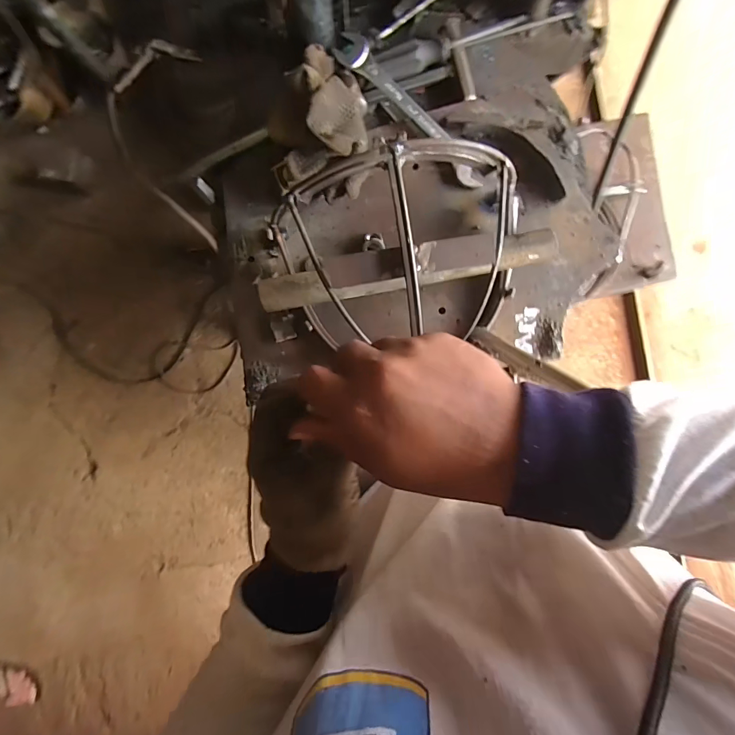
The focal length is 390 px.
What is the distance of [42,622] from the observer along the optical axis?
1.165 m

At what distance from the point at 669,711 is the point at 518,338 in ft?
1.059

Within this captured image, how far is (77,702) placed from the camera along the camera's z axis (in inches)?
44.71

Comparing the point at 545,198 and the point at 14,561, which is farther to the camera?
the point at 14,561

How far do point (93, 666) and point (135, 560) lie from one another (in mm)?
346

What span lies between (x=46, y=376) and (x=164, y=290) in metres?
0.437

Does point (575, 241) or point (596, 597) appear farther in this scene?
point (575, 241)

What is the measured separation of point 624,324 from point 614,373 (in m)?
0.154

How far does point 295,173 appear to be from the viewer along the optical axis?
0.383 m

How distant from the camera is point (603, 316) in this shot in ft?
3.929

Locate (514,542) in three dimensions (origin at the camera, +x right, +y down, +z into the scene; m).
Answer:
(0.094, 0.113, 0.249)

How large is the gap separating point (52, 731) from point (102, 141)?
66.33 inches

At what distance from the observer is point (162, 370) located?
3.936ft

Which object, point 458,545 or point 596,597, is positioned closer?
point 596,597

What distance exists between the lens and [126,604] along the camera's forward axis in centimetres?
115.1

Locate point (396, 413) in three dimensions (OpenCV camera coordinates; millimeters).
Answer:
(14, 22, 188)

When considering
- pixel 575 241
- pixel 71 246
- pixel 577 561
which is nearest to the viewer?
pixel 577 561

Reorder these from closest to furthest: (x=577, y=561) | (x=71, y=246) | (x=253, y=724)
(x=577, y=561)
(x=253, y=724)
(x=71, y=246)

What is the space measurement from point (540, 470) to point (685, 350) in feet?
4.672

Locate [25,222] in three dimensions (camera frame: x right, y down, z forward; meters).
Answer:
(-0.980, -0.414, 1.112)

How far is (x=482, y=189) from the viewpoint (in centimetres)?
41.9

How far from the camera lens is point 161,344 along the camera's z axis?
3.935 ft

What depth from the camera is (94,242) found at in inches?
44.91
